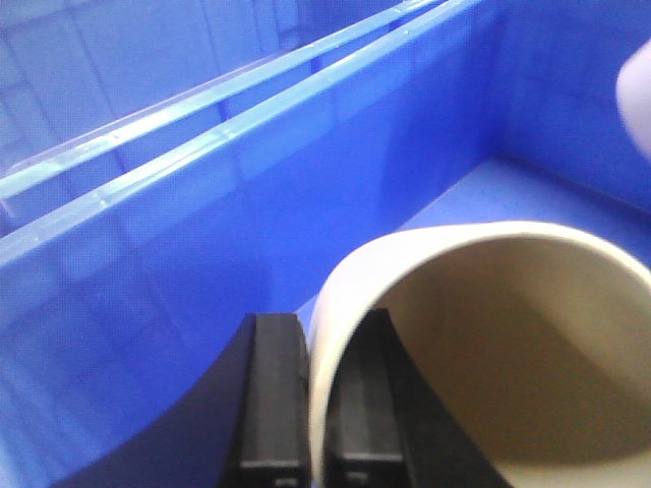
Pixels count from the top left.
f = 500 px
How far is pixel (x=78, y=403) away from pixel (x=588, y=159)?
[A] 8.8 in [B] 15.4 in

B

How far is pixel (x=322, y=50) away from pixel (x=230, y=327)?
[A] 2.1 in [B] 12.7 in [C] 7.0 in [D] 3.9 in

C

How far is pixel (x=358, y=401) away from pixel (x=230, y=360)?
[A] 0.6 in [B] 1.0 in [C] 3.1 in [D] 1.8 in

B

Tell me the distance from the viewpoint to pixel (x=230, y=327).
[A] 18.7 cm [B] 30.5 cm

B

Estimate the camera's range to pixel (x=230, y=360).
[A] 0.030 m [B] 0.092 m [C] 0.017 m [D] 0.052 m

B

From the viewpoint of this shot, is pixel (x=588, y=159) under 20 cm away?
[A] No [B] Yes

A

